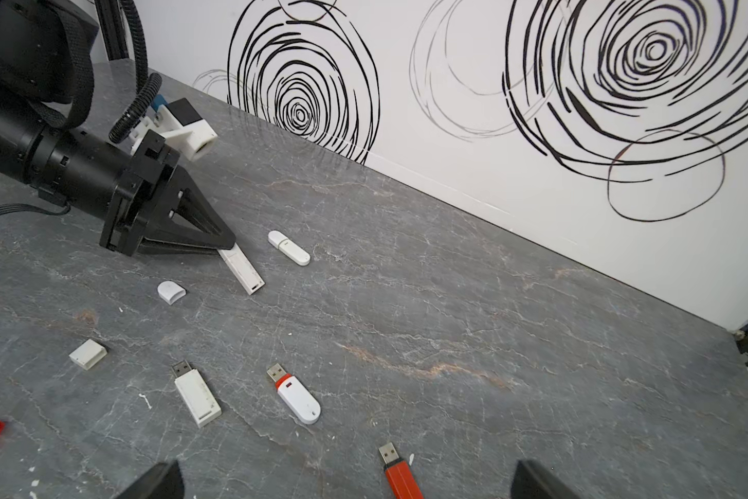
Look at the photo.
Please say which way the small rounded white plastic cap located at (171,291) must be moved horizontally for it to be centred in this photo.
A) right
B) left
A
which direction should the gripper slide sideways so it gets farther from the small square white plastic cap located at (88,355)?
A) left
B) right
B
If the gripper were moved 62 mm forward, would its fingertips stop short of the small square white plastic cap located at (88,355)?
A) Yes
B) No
A
